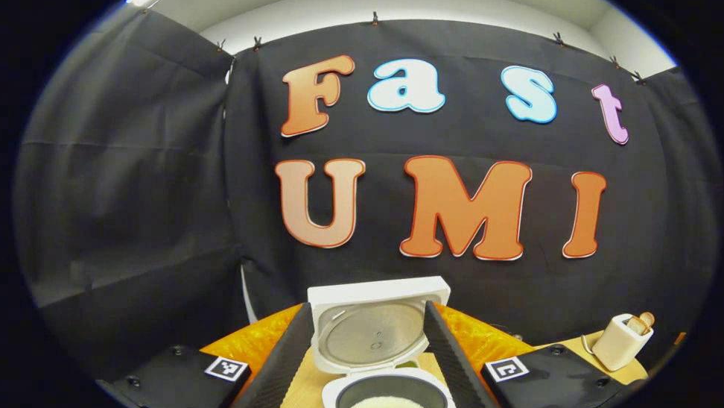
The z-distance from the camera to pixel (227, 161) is 82.4 centimeters.
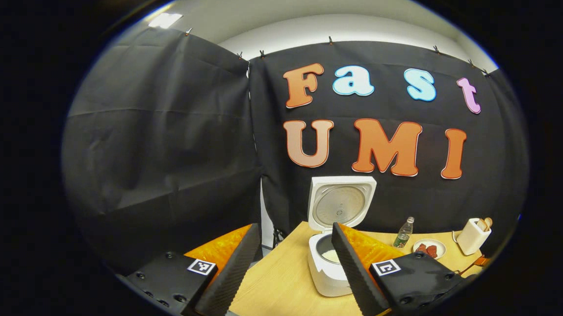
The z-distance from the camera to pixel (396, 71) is 56.0 centimeters.
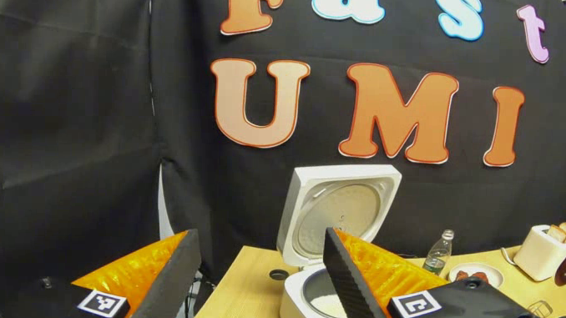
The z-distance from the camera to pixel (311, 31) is 72.6 centimeters.
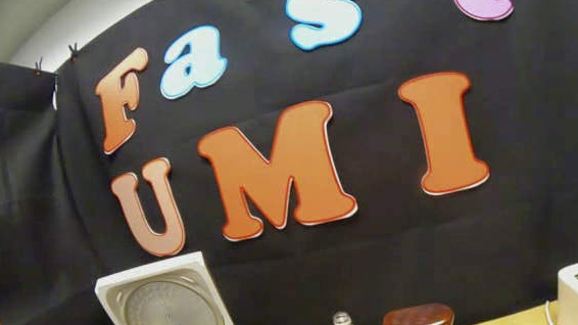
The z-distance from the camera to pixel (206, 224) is 87.1 centimeters.
